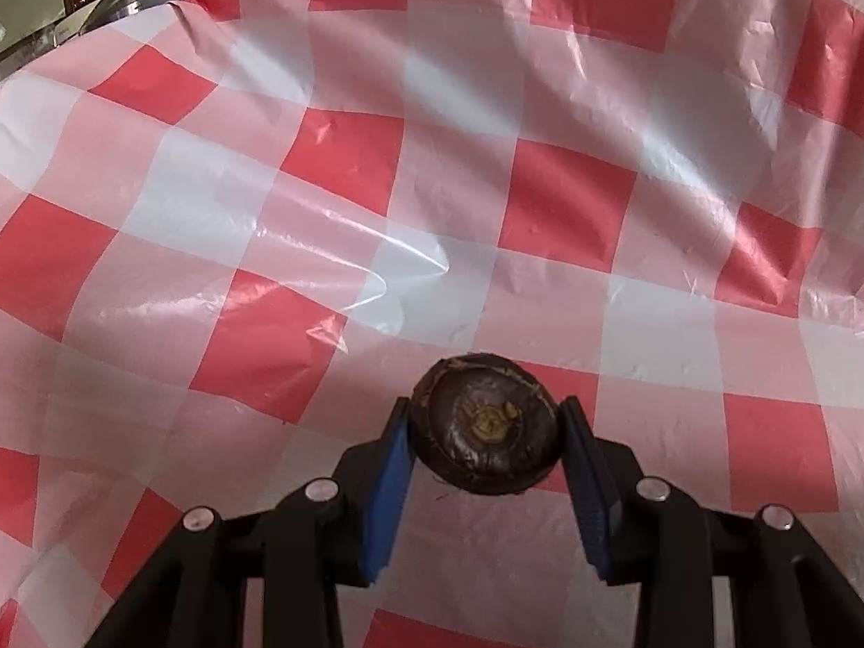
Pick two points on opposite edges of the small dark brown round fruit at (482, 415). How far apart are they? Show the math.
Real size ≈ 3.7 cm
Opposite edges: (478, 354), (488, 494)
Size in the image = sqrt((488 - 478)^2 + (494 - 354)^2) = 140 px
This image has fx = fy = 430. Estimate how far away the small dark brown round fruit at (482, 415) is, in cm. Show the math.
Depth = focal length * real size / size in the image = 430 * 3.7 / 140 = 11.4 cm
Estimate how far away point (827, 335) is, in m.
0.184
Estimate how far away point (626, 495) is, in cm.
7.6
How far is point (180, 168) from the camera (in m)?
0.141
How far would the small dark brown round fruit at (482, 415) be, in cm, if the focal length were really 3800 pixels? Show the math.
Depth = focal length * real size / size in the image = 3800 * 3.7 / 140 = 100.4 cm
